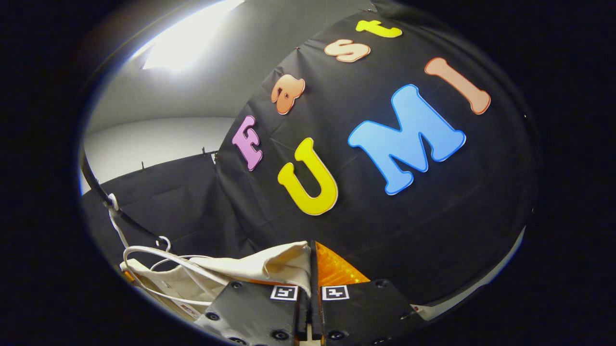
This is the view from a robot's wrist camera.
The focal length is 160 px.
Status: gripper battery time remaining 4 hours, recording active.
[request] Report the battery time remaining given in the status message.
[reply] 4 hours
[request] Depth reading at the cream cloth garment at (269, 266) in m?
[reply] Around 0.085 metres.
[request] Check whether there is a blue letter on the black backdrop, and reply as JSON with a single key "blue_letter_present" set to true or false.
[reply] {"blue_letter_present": true}
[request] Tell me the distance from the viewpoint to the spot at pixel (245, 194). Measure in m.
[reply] Around 0.892 metres.
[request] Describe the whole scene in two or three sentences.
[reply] A fisheye view shows a black backdrop decorated with colourful letters spelling "Fast UMI". At the bottom, a dark gripper with two square black-and-white markers is next to a cream piece of cloth and a white looped object. A bright light shines at the upper left.
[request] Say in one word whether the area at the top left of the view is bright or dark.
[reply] Bright
